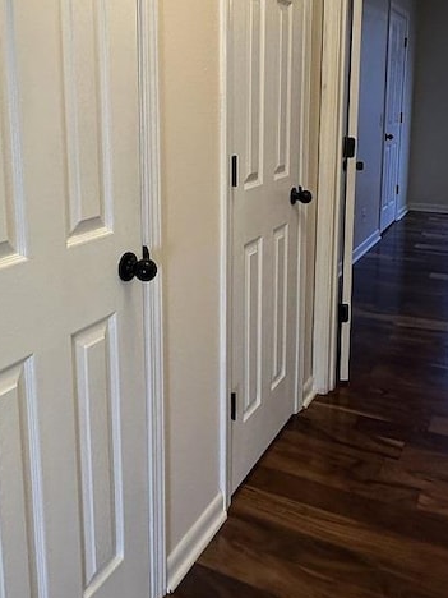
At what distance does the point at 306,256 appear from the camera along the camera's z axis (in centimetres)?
253

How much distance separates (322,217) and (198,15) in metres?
1.25

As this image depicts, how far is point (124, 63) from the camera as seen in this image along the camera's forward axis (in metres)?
1.26

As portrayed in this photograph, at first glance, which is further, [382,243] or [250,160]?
[382,243]

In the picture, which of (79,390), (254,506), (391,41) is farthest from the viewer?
(391,41)

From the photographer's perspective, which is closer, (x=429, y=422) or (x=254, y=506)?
(x=254, y=506)

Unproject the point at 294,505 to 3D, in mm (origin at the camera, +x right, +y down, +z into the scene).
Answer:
(238, 680, 2141)

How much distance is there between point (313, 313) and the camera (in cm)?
270

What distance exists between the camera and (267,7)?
1.86 meters

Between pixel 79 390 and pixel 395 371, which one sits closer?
pixel 79 390

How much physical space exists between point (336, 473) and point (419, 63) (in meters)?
5.75

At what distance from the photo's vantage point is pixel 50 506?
4.24 ft

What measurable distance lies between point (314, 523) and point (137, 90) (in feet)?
4.88

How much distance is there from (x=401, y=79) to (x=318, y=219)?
13.9 feet

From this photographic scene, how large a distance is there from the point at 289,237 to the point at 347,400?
0.88 metres

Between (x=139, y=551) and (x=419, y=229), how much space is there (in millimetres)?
5224

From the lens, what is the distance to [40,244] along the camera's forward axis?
1.13 metres

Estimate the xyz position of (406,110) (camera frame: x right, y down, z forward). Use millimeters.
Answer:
(2067, -2128, 6487)

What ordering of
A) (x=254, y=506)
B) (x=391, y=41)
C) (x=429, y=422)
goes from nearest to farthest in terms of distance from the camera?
(x=254, y=506), (x=429, y=422), (x=391, y=41)

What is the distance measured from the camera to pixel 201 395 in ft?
6.03

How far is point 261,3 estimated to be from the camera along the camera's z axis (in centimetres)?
182

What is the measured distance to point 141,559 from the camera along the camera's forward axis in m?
1.66

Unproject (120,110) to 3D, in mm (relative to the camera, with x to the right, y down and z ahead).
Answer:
(-229, -417, 1274)
